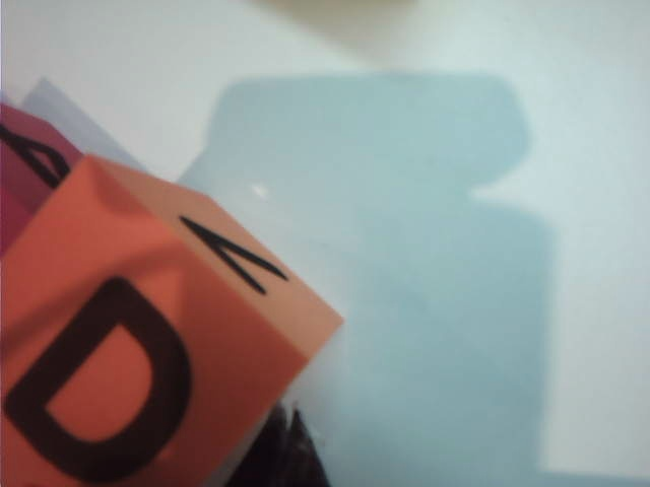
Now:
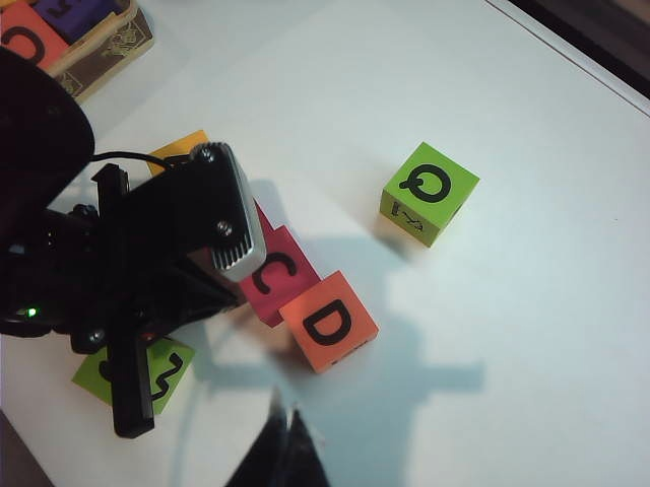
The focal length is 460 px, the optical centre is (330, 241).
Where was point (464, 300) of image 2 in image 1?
[551, 139]
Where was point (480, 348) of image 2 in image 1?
[617, 278]
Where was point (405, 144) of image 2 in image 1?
out of view
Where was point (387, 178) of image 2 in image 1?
out of view
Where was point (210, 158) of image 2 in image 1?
out of view
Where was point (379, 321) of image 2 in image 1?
[300, 245]
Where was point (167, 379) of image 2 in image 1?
out of view
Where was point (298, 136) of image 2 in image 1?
out of view
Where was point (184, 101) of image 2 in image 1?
out of view
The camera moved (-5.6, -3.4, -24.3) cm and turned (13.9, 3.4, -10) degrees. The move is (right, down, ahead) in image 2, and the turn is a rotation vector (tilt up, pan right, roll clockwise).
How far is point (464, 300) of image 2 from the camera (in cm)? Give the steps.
Same point in image 1: (551, 139)
Lens distortion: small
Without the rotation = (551, 139) rotated by (-13.9, -3.4, 10) degrees = (520, 289)
Shift in x = 520 − 464 = 56 px
Pixels from centre = 520 − 330 = 190 px
Depth = (focal length × move right − pixels from centre × move ahead) ÷ shift = (460 × (-5.6) − 190 × (-24.3)) ÷ 56 = (-2576 − (-4617)) ÷ 56 = 2041 ÷ 56 = 36.4 cm
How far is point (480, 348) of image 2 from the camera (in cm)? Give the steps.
Same point in image 1: (617, 278)
Lens distortion: small
Without the rotation = (617, 278) rotated by (-13.9, -3.4, 10) degrees = (576, 441)
Shift in x = 576 − 480 = 96 px
Pixels from centre = 576 − 330 = 246 px
Depth = (focal length × move right − pixels from centre × move ahead) ÷ shift = (460 × (-5.6) − 246 × (-24.3)) ÷ 96 = (-2576 − (-5977.8)) ÷ 96 = 3401.8 ÷ 96 = 35.4 cm
